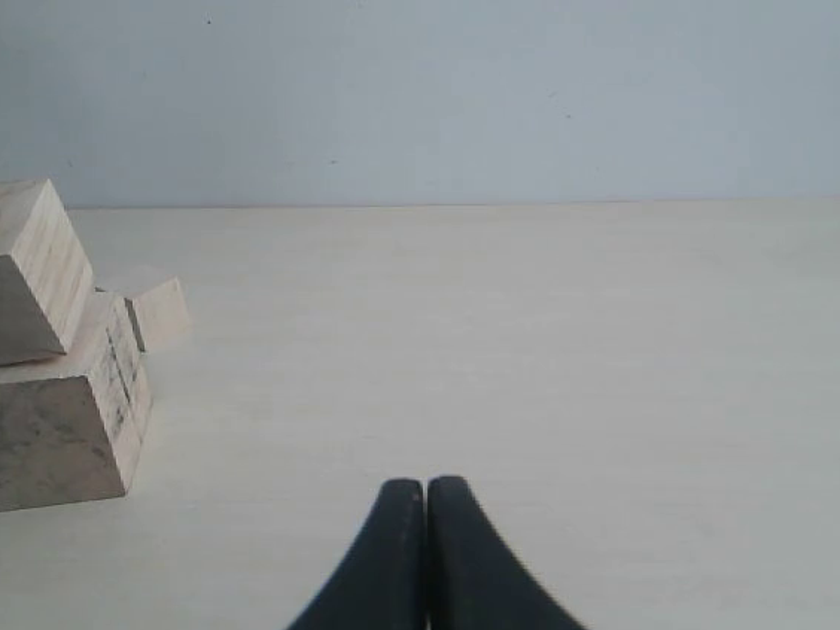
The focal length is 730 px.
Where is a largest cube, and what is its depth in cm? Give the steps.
Position in the image: (17, 279)
Opposite edges: (16, 183), (16, 362)
Size in pixels = 362 − 183 = 179 px
Physical size ≈ 8.4 cm
Depth = focal length × physical size / size in pixels = 730 × 8.4 / 179 = 34.3 cm
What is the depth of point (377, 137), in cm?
65.0
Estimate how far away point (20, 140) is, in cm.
66.7
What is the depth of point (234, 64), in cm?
61.8
